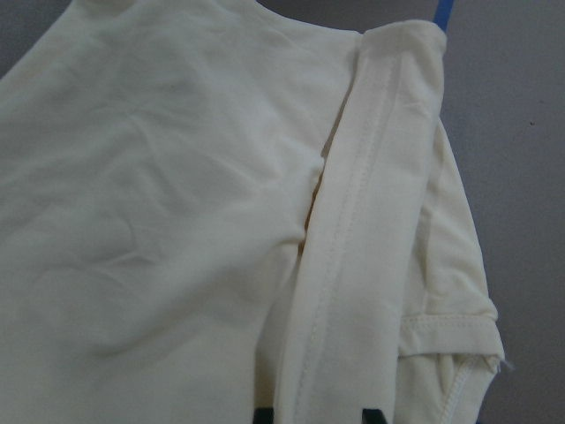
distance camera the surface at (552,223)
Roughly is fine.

approximately 9 inches

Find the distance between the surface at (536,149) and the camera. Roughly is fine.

approximately 10 inches

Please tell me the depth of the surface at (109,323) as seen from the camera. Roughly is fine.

approximately 7 inches

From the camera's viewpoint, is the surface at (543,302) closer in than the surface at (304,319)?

nope

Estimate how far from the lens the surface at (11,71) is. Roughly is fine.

approximately 9 inches

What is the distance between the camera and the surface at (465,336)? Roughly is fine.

approximately 8 inches

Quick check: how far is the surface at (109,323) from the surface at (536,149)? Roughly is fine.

approximately 10 inches

